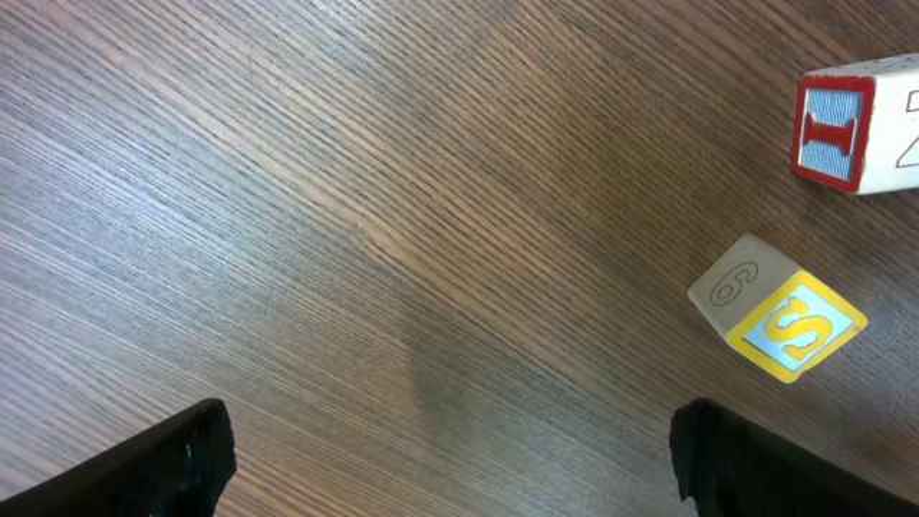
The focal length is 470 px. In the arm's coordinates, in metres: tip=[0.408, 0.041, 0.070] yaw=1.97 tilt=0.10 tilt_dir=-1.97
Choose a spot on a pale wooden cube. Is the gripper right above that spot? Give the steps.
Pale wooden cube: at (780, 316)
Spot straight below the gripper: (473, 269)
Error right in the picture ≈ 0.091 m
Error up in the picture ≈ 0.002 m
Picture right, in the arm's axes = (cos(yaw), sin(yaw)) = (cos(1.97), sin(1.97)) = (-0.389, 0.921)
Picture up, in the arm's axes = (-sin(yaw), cos(yaw)) = (-0.921, -0.389)
Move = error right * picture right + error up * picture up = 0.091 * (-0.389, 0.921) + 0.002 * (-0.921, -0.389) = (-0.037, 0.083) m
Goal = tip + move = (0.408, 0.041) + (-0.037, 0.083) = (0.371, 0.124) m
Distance to move = sqrt((-0.037)^2 + 0.083^2) = 0.091 m
Lined up (within 0.02 m)? 0.091 >= 0.02, so no
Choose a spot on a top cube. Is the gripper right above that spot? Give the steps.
Top cube: at (856, 121)
Spot straight below the gripper: (473, 269)
Error right in the picture ≈ 0.097 m
Error up in the picture ≈ 0.057 m
Picture right, in the arm's axes = (cos(yaw), sin(yaw)) = (cos(1.97), sin(1.97)) = (-0.389, 0.921)
Picture up, in the arm's axes = (-sin(yaw), cos(yaw)) = (-0.921, -0.389)
Move = error right * picture right + error up * picture up = 0.097 * (-0.389, 0.921) + 0.057 * (-0.921, -0.389) = (-0.090, 0.067) m
Goal = tip + move = (0.408, 0.041) + (-0.090, 0.067) = (0.318, 0.108) m
Distance to move = sqrt((-0.090)^2 + 0.067^2) = 0.112 m
Lined up (within 0.02 m)? 0.112 >= 0.02, so no
